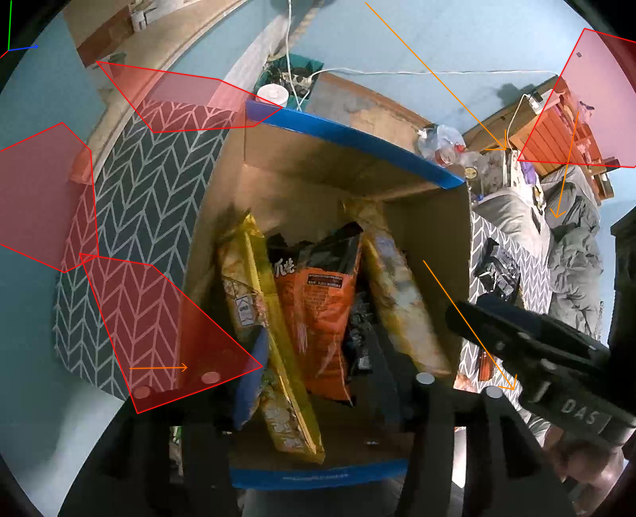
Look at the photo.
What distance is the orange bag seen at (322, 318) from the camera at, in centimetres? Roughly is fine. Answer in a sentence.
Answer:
The photo places the orange bag seen at (322, 318) at a depth of 19 centimeters.
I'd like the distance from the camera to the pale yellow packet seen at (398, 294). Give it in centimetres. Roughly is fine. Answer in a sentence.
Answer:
From where the picture was taken, the pale yellow packet seen at (398, 294) is about 21 centimeters away.
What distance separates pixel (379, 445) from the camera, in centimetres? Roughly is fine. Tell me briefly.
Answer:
Pixel (379, 445) lies at roughly 22 centimeters from the camera.
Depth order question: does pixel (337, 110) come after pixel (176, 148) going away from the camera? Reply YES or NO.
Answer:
YES
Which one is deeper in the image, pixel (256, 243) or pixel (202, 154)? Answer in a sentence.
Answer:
From the camera's viewpoint, the farther of pixel (202, 154) and pixel (256, 243) is pixel (202, 154).
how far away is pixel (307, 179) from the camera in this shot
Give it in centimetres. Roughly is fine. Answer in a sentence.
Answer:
The estimated depth of pixel (307, 179) from the camera is 27 centimeters.
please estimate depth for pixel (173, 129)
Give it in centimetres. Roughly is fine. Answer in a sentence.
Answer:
As far as I can tell, pixel (173, 129) is 23 centimeters from the camera.
